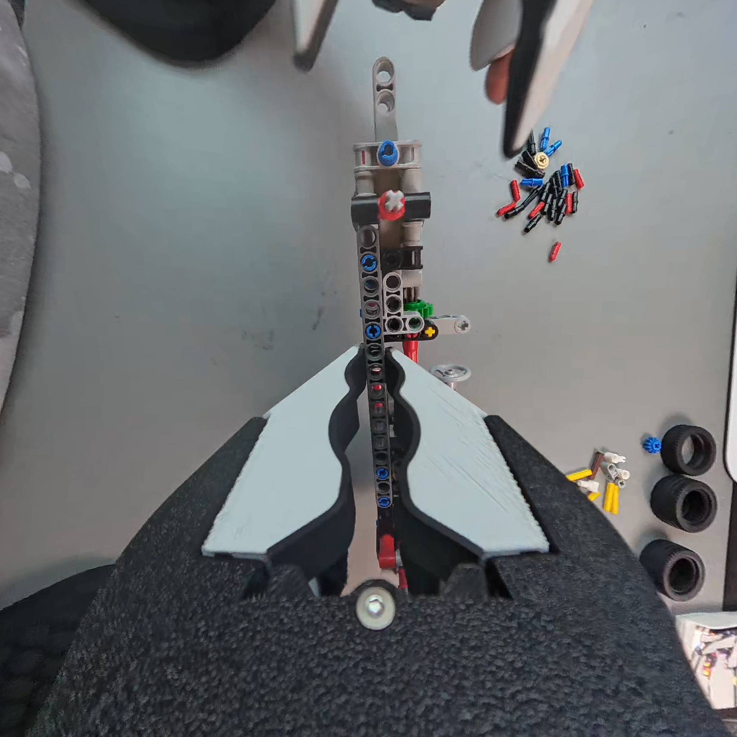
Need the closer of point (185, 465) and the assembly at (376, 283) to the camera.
assembly at (376, 283)
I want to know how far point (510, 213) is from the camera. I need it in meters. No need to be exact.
0.27
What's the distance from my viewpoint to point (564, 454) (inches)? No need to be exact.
11
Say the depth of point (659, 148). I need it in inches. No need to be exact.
12
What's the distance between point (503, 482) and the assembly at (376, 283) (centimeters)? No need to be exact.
8
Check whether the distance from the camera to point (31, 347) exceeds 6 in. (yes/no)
Yes.
